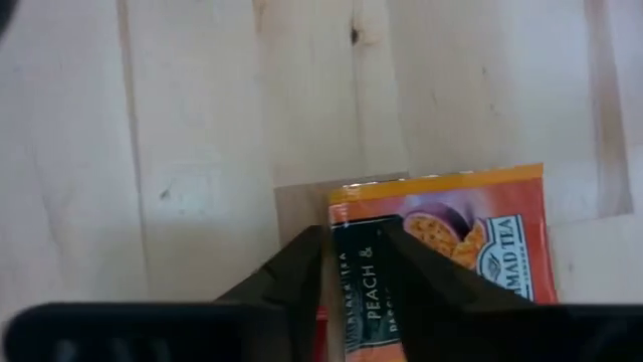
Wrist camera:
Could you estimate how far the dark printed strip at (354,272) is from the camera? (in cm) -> 9.1 centimeters
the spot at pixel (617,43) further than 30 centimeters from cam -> no
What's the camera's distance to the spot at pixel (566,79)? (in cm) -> 11.1 centimeters
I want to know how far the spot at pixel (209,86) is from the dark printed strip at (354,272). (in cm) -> 6.8 centimeters
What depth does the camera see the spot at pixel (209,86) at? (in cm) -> 9.6 centimeters
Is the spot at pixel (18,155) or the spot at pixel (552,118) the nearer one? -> the spot at pixel (18,155)
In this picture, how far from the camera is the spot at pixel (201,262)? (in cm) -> 9.5 centimeters
